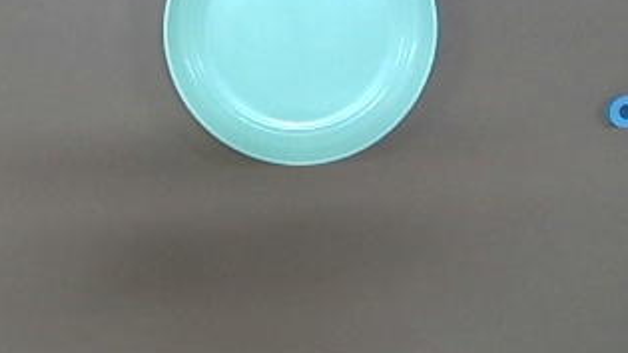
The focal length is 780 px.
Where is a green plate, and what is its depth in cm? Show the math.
Pixel: (302, 4)
Edge pixels: (164, 29), (437, 29)
Apparent size = 437 - 164 = 273 px
Real size ~ 19.7 cm
Distance from the camera = focal length * real size / apparent size = 780 * 19.7 / 273 = 56.3 cm
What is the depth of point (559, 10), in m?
0.577
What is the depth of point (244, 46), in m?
0.581
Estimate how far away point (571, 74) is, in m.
0.585
